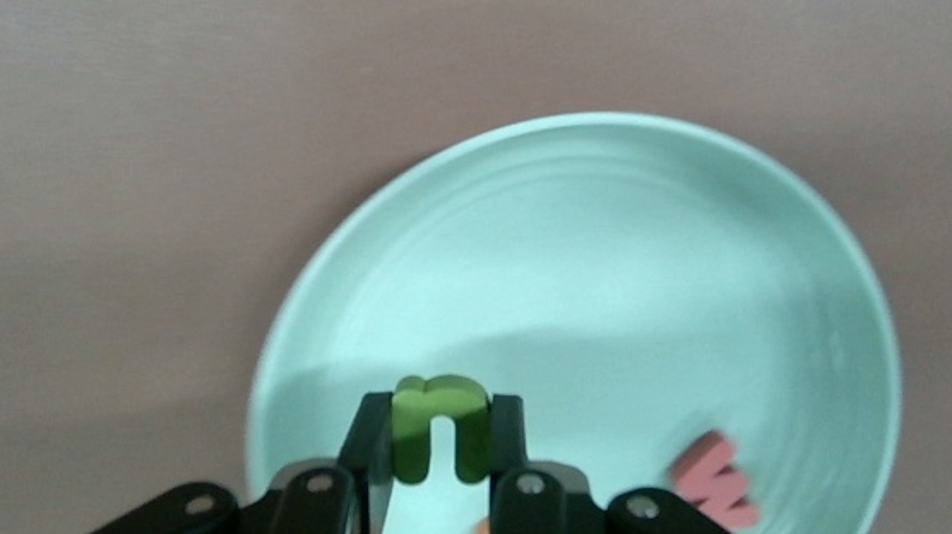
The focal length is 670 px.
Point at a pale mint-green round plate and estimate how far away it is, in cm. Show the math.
Location: (627, 271)
Endpoints: (300, 278), (897, 381)
Span in pixels = sqrt((897 - 300)^2 + (381 - 278)^2) = 606 px
Real span ≈ 18.3 cm
Depth = focal length * real span / span in pixels = 670 * 18.3 / 606 = 20.2 cm
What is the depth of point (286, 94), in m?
0.20
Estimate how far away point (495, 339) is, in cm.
21.3
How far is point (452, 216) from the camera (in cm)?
20.3
